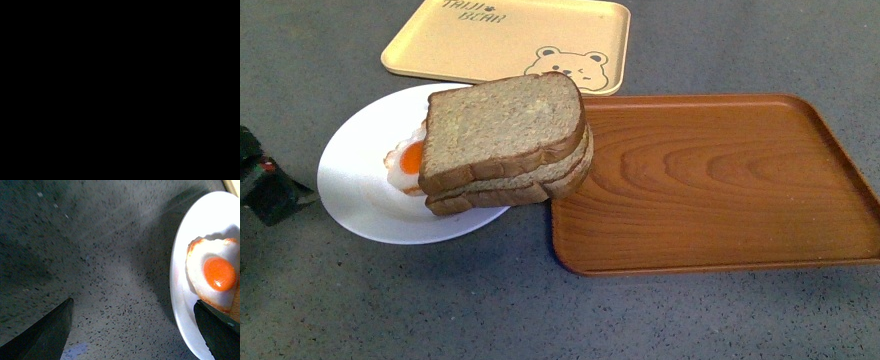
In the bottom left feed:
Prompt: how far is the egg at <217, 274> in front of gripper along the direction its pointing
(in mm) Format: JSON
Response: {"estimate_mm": 69}

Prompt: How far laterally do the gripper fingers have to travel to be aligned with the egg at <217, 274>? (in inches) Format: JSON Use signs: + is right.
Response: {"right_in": 4.1}

